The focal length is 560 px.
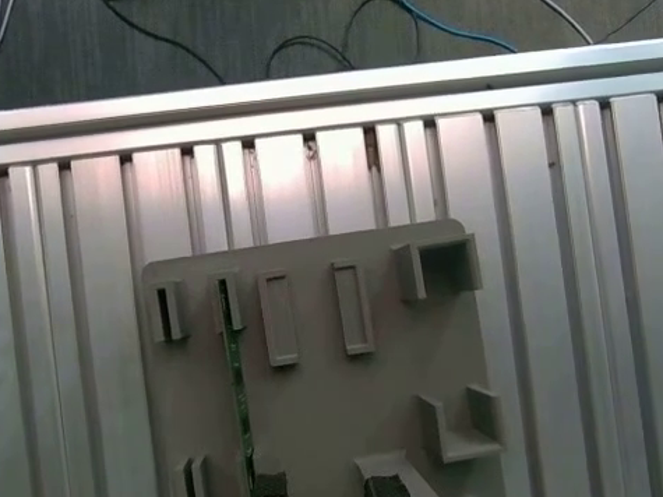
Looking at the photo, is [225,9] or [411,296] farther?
[225,9]

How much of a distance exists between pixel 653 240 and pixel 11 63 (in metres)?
1.270

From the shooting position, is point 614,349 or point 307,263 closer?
point 307,263

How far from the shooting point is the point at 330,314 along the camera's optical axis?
34.5 cm

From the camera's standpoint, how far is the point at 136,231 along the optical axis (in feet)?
1.149

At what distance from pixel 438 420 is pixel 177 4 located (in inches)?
46.10

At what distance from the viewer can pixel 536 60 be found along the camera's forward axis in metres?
0.381

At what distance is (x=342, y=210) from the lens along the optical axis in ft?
1.186

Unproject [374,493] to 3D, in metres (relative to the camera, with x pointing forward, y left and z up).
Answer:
(0.138, -0.011, -0.063)

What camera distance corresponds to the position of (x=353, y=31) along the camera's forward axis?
125.2 centimetres

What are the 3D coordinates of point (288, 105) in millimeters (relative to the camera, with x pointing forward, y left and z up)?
(366, 29, 93)

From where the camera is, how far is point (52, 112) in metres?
0.348

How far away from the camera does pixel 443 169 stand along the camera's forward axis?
370 millimetres

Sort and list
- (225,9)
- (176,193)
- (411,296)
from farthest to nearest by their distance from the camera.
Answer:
(225,9)
(176,193)
(411,296)

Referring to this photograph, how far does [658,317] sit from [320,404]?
229 millimetres

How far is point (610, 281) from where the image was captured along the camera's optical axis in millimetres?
374

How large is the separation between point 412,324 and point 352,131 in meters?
0.130
